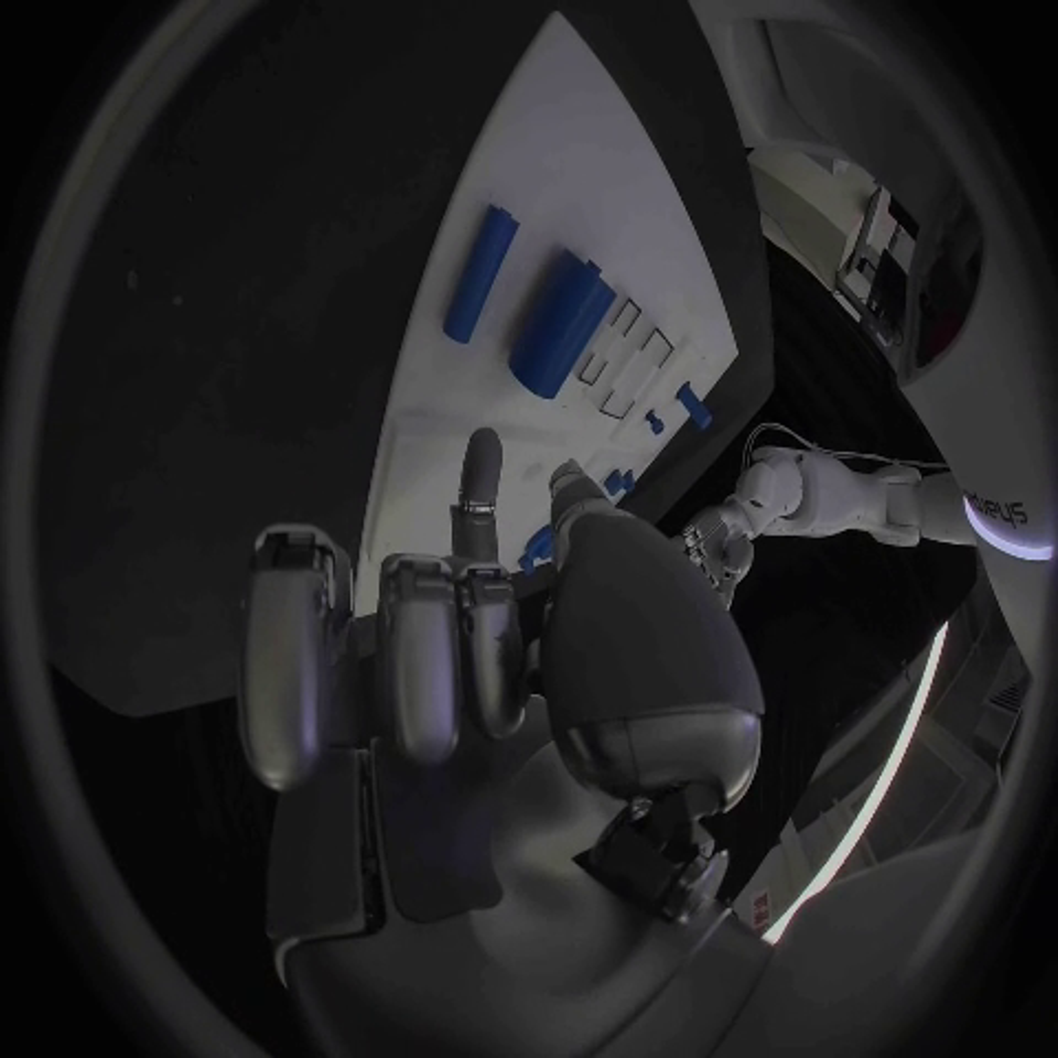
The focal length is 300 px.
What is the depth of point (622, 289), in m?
0.166
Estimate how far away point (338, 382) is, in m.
0.123
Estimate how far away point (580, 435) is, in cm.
26.7
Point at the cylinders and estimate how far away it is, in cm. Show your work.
Pixel: (563, 325)
Opposite edges: (524, 385), (594, 265)
Apparent size = sqrt((594 - 524)^2 + (385 - 265)^2) = 139 px
Real size ≈ 6.1 cm
Depth = focal length * real size / apparent size = 300 * 6.1 / 139 = 13.2 cm
